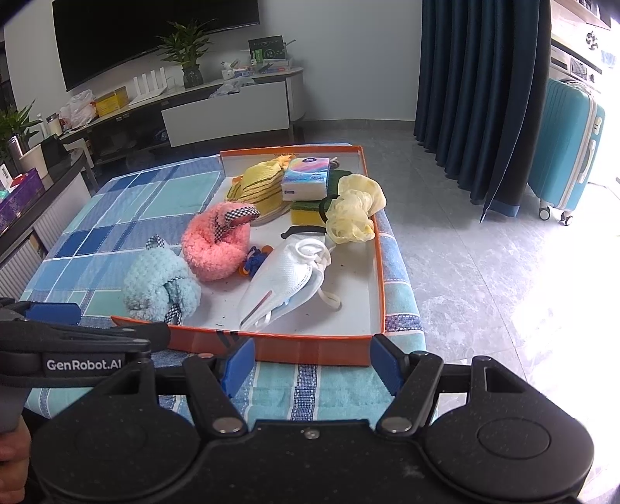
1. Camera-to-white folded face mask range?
9.4 in
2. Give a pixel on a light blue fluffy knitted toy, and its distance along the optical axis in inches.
<154, 284>, 8.8 in
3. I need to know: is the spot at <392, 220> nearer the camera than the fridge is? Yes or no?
fridge not visible
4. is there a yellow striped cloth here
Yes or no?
yes
